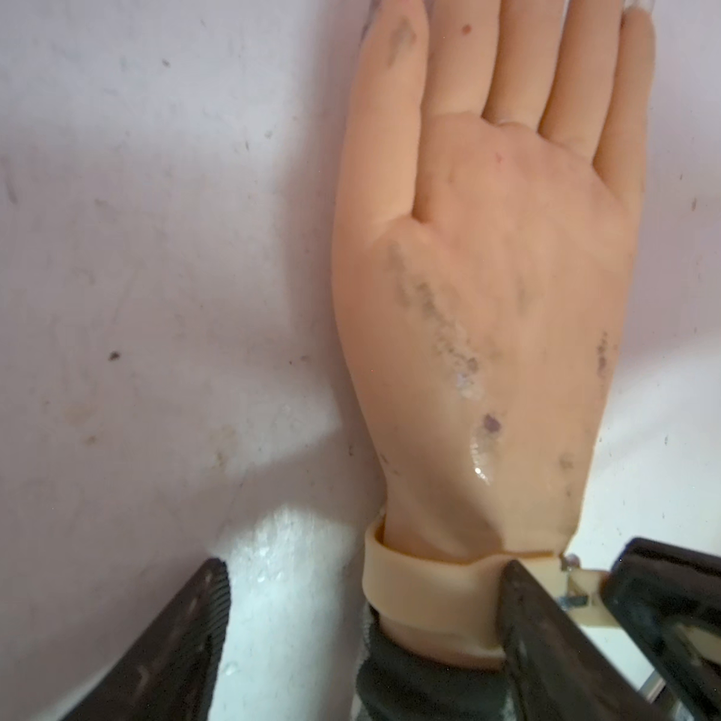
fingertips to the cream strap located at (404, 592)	13 millimetres
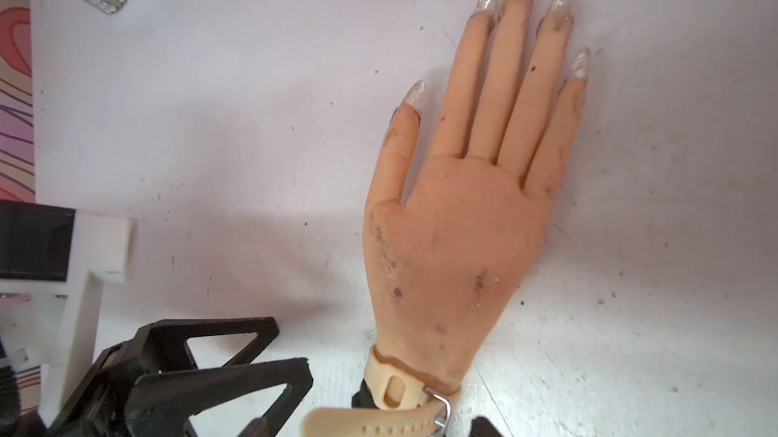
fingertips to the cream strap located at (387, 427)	43 millimetres
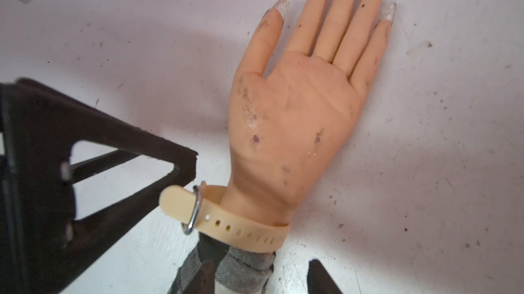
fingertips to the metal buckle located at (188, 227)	45 millimetres
